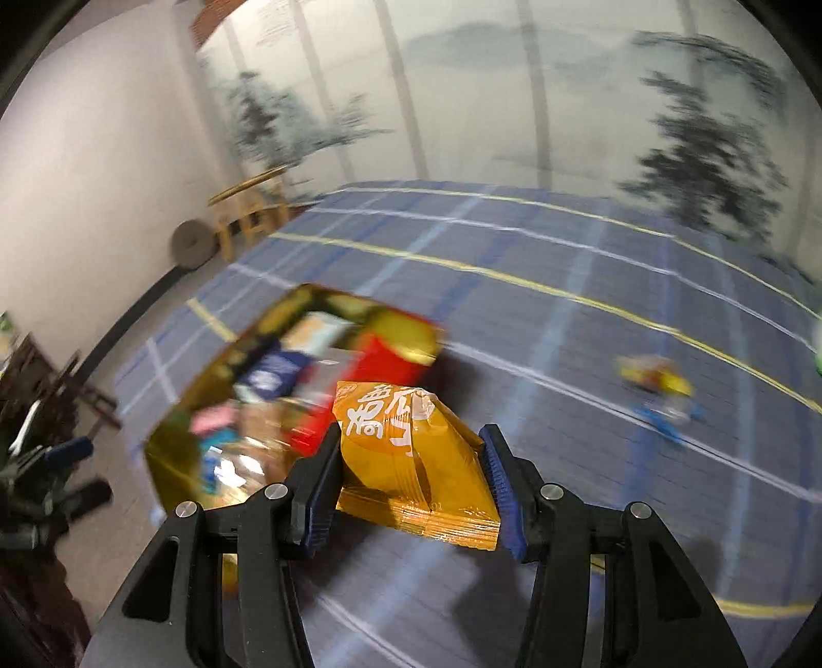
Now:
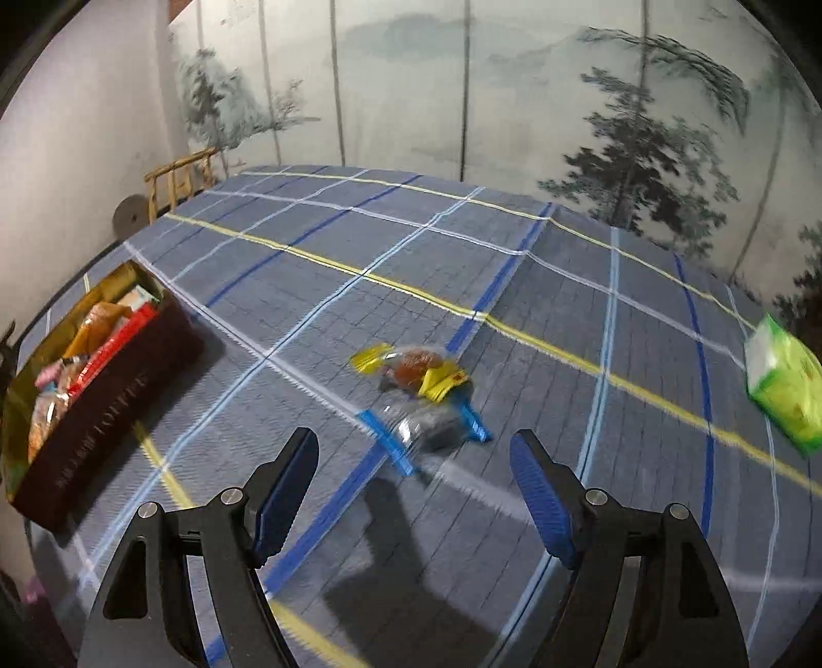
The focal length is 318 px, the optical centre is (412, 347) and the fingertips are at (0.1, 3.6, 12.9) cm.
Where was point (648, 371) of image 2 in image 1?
[761, 359]
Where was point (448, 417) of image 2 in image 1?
[686, 406]
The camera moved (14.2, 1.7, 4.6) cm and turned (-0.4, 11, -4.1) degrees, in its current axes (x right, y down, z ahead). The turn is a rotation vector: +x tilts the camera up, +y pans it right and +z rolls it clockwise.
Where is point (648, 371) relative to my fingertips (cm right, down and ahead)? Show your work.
In image 1: (761, 359)
Lens distortion: too large to triangulate
Depth by eye ≈ 18.8 cm
Right of the camera ≈ 17.6 cm
Down from the camera ≈ 1.7 cm
From the fingertips = (right, down, depth) − fingertips = (17.6, 1.7, 18.8) − (0.1, 3.6, 12.9) = (17.5, -1.9, 5.9) cm
Would the fingertips close on that exact spot? no
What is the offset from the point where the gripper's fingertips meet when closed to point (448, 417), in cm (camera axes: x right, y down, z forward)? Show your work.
In image 1: (686, 406)
Lens distortion: too large to triangulate
Depth by eye ≈ 15.2 cm
Right of the camera = (x − centre x) × depth ÷ focal length = (448 − 412) × 15.2 ÷ 318 = 1.7 cm
Down from the camera = (y − centre y) × depth ÷ focal length = (417 − 347) × 15.2 ÷ 318 = 3.3 cm
From the fingertips = (right, down, depth) − fingertips = (1.7, 3.3, 15.2) − (0.1, 3.6, 12.9) = (1.6, -0.3, 2.3) cm
Would the fingertips close on that exact spot? no
